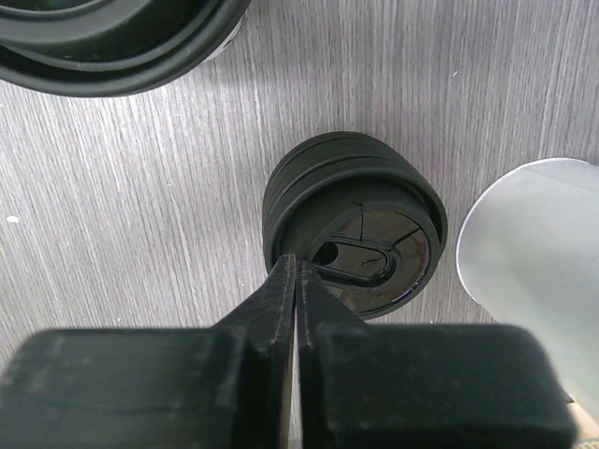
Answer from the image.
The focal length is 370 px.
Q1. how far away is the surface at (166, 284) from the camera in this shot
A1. It's about 0.22m away.

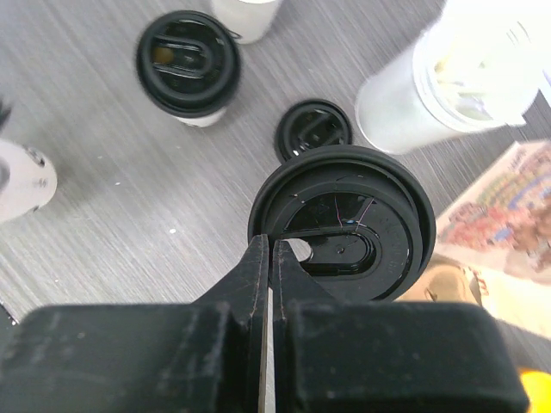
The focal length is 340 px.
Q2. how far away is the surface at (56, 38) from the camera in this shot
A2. It's about 0.36m away.

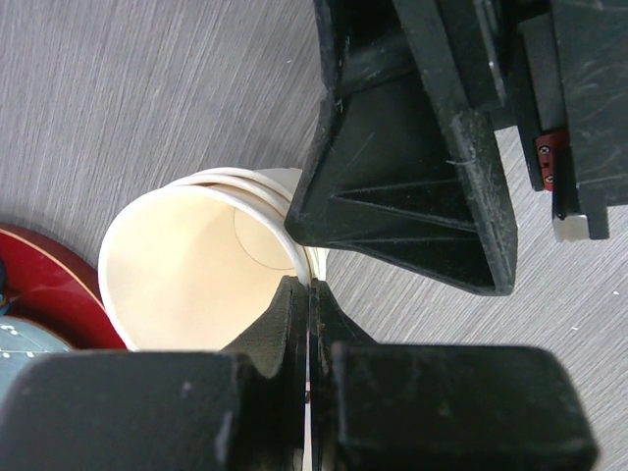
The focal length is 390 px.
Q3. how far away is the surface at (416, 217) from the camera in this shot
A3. It's about 0.10m away.

